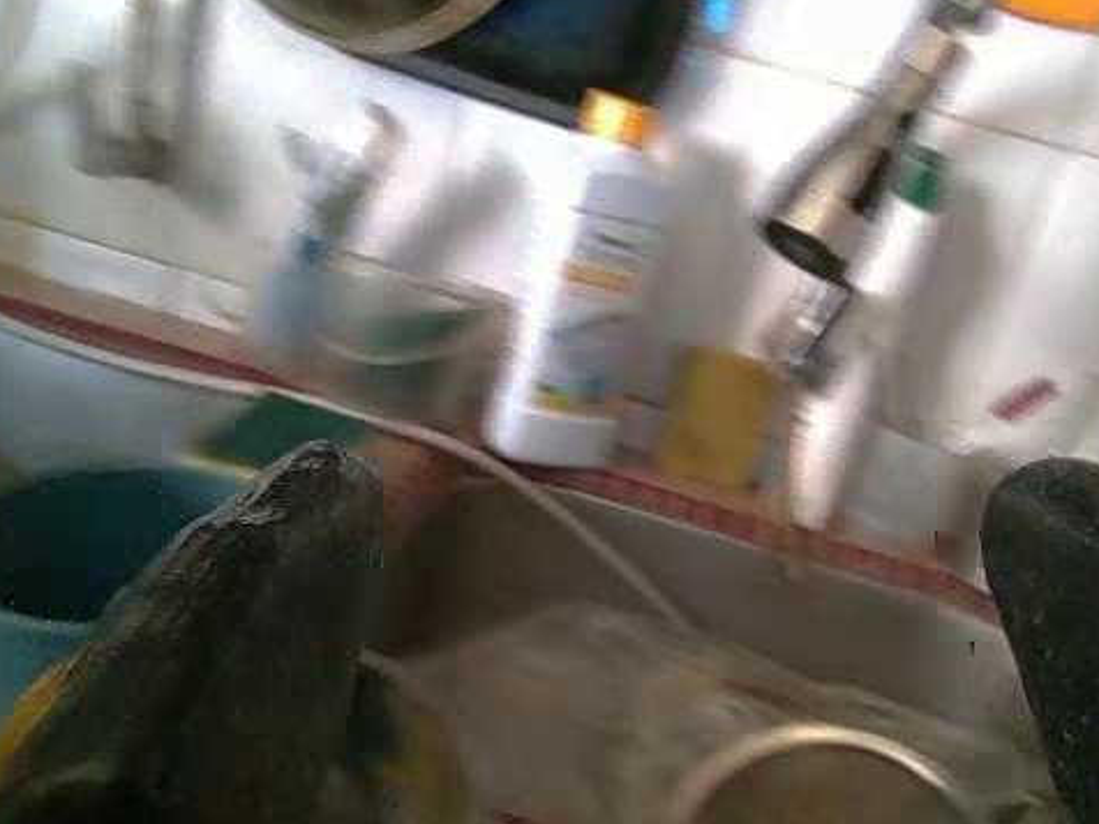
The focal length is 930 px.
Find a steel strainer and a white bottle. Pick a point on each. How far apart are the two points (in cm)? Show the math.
Steel strainer: pixel (813, 815), depth ≈ 52.2 cm
White bottle: pixel (555, 400), depth ≈ 57.4 cm
Gap in the image plane ≈ 27.8 cm
Depth gap = 57.4 − 52.2 = 5.2 cm
Distance = √(gap in the image plane² + depth gap²) = √(27.8² + 5.2²) = 28.3 cm
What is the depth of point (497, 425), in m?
0.588
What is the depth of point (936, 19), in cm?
40.4
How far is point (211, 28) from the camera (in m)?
0.631
